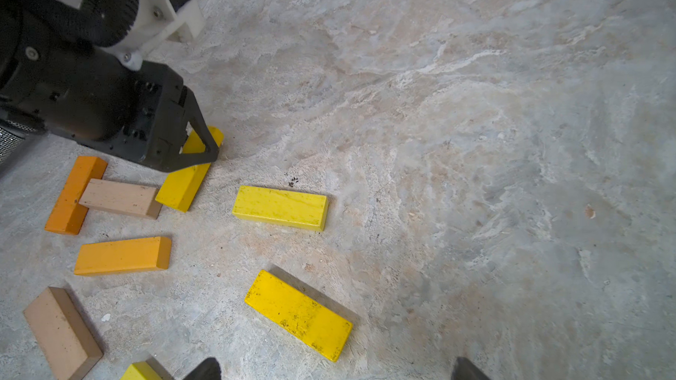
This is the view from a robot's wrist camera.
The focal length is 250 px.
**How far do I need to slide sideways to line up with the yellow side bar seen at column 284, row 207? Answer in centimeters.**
Around 4.8cm to the left.

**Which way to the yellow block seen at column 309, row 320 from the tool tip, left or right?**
Left!

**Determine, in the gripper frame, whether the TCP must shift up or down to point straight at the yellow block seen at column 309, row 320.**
Go down.

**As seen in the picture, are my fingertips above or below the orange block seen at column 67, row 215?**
In the picture, the fingertips are below the orange block seen at column 67, row 215.

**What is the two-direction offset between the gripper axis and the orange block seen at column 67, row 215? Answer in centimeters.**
Shift 29.6cm to the left and 3.0cm down.

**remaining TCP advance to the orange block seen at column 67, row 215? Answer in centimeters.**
Approximately 19.2cm.

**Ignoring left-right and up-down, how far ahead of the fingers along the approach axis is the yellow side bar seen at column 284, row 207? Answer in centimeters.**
16.1cm or so.

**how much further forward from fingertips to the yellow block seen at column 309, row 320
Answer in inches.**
Still 3.5in.

